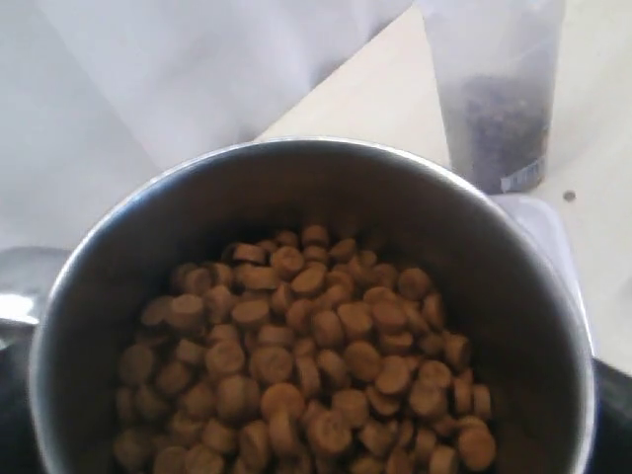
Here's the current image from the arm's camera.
Estimate the camera's range to the spot at pixel <534, 89>. Answer in cm. A rough figure will do. Just the number. 29
Estimate the camera's range to the spot at pixel <386, 140>. Answer in cm. A rough figure will do. Just the number. 46
Estimate the camera's range to the spot at pixel <551, 56>. Answer in cm. A rough figure will do. Just the number. 28
Estimate the camera's range to the spot at pixel <291, 133>. Answer in cm. A rough figure will do. Just the number. 52
Estimate the camera's range to the spot at pixel <392, 35>. Answer in cm. A rough figure will do. Just the number. 56
